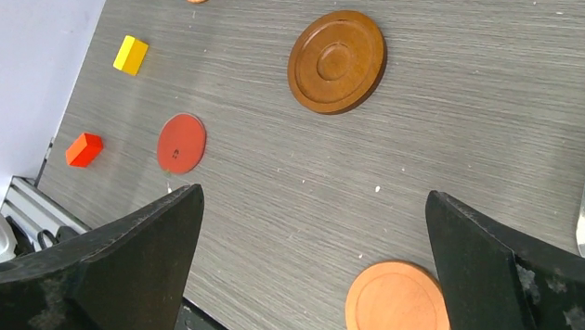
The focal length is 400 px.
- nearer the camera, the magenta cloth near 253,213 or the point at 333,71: magenta cloth not visible
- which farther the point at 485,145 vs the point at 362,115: the point at 362,115
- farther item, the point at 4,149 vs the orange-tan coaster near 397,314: the point at 4,149
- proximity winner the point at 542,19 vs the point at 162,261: the point at 162,261
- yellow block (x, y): 131,55
